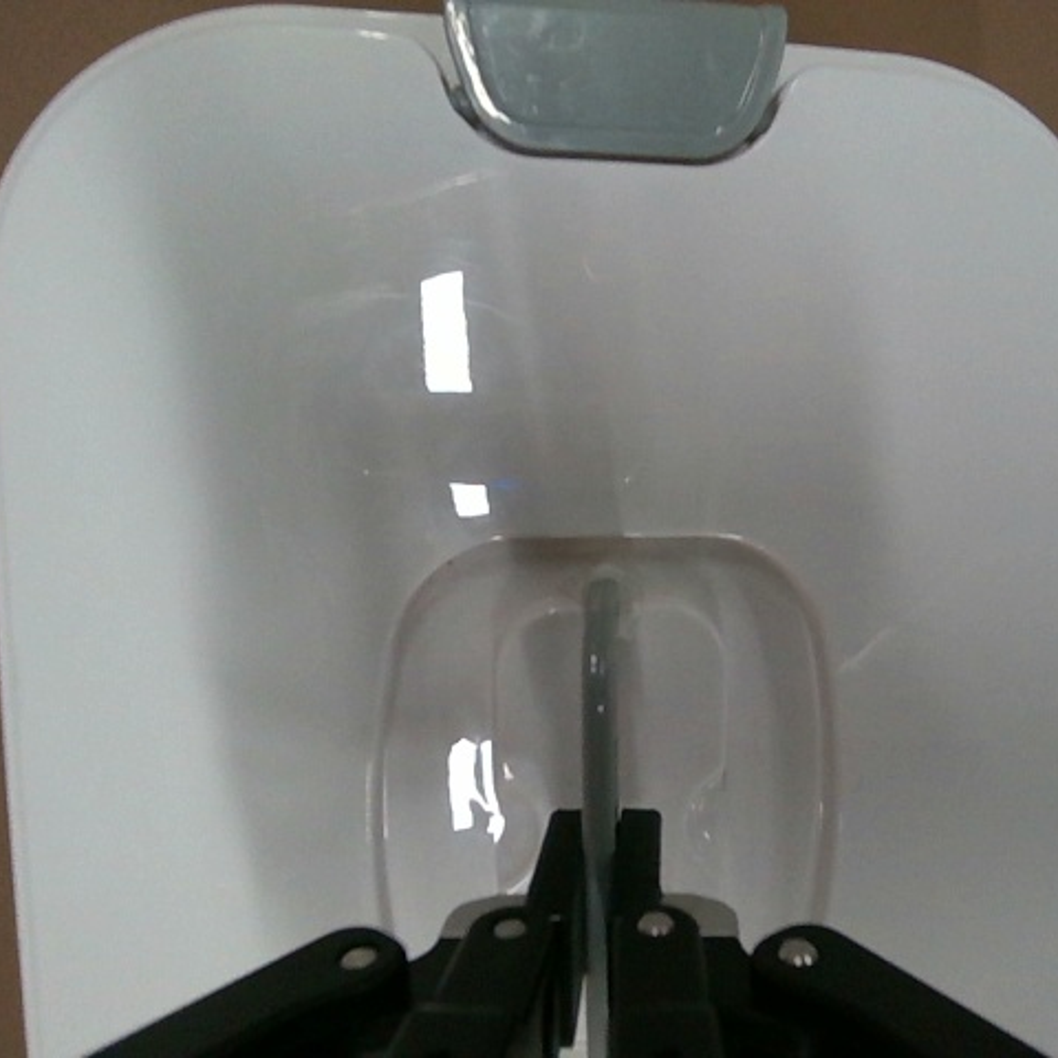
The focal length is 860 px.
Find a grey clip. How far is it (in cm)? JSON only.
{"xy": [644, 78], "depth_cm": 17.9}
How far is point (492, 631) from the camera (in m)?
0.198
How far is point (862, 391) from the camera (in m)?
0.199
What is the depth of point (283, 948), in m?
0.190
